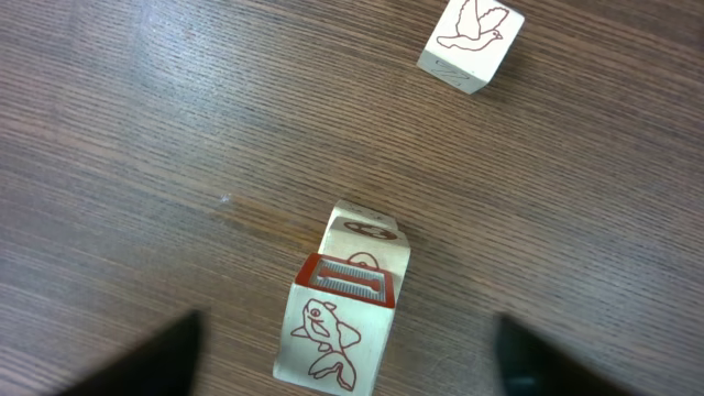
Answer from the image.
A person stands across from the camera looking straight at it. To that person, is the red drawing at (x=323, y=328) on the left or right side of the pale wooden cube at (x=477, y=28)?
Right
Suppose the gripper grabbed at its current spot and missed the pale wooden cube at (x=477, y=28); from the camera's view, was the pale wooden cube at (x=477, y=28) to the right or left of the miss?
Right
